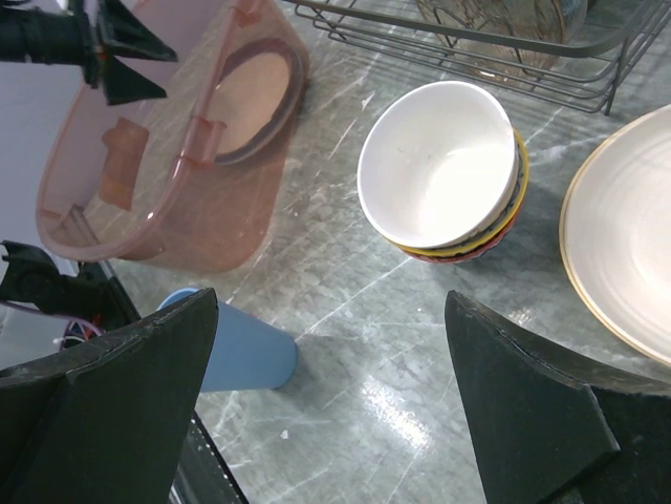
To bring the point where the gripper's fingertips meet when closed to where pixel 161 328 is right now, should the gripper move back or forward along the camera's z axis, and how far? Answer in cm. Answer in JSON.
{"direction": "back", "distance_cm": 4.4}

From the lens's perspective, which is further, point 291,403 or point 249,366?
point 291,403

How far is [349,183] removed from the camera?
0.472 metres

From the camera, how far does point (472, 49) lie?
16.75 inches

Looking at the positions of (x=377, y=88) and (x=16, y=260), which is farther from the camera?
(x=16, y=260)

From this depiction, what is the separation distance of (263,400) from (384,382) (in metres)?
0.141

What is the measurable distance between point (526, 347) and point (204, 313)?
9.7 cm

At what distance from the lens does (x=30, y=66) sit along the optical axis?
70.2cm

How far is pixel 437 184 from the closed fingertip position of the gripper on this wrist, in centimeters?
19.4

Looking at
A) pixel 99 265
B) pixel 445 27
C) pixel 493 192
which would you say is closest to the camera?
pixel 493 192

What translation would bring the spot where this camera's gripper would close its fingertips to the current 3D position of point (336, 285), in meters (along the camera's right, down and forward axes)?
(-0.002, 0.018, 0.284)

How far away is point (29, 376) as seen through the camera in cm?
7.2

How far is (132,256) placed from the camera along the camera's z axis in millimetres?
413

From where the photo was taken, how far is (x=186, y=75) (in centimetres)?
72.3

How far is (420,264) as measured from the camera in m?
0.390

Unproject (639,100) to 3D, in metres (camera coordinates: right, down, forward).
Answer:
(0.244, -0.123, 0.337)

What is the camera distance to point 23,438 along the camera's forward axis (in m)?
0.061

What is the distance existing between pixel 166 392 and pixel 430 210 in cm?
23.8

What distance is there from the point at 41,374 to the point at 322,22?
64.2cm

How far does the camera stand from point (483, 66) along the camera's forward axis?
0.422m

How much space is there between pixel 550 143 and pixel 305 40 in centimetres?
41.3

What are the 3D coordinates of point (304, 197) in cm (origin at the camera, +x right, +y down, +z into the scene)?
(-4.7, -6.3, 50.2)

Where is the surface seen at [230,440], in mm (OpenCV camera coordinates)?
(-120, 203, 436)

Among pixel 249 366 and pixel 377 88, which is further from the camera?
pixel 377 88

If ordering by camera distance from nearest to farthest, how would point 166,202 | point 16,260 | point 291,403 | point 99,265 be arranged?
point 166,202, point 291,403, point 16,260, point 99,265

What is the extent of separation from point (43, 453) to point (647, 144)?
14.94 inches

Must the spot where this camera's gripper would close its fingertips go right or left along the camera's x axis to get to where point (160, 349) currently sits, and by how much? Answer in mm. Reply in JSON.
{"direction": "left", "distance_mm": 41}
